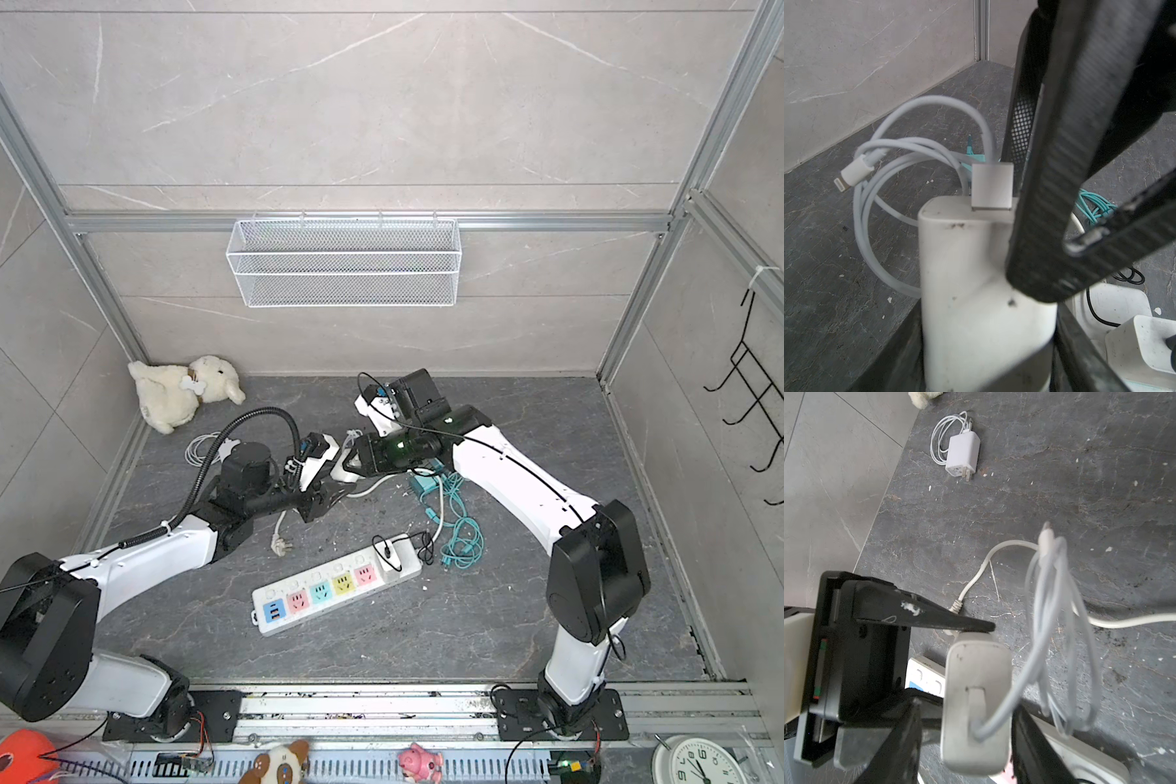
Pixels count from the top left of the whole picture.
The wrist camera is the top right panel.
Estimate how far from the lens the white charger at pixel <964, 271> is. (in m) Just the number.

0.067

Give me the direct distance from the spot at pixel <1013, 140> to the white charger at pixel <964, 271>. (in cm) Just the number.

5.1

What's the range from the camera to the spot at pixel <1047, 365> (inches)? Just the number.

2.9

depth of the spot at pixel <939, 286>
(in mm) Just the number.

69

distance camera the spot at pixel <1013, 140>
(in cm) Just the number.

8.9

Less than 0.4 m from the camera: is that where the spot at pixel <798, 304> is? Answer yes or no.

Yes.

